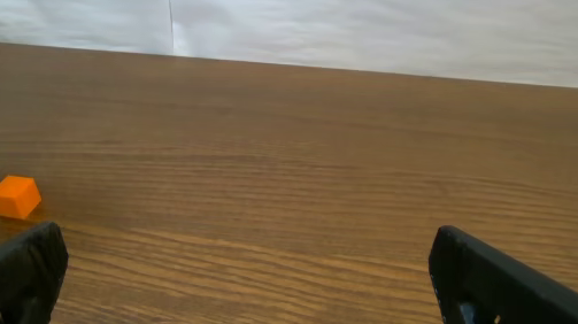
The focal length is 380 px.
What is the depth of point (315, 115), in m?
0.495
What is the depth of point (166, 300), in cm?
26.8
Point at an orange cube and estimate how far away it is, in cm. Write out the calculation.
Pixel: (14, 194)
Endpoints: (1, 182), (30, 211)
Apparent size = √((30 - 1)² + (211 - 182)²) = 41 px
Physical size ≈ 3.7 cm
Depth = focal length × physical size / apparent size = 380 × 3.7 / 41 = 34.3 cm
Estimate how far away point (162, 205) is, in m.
0.351
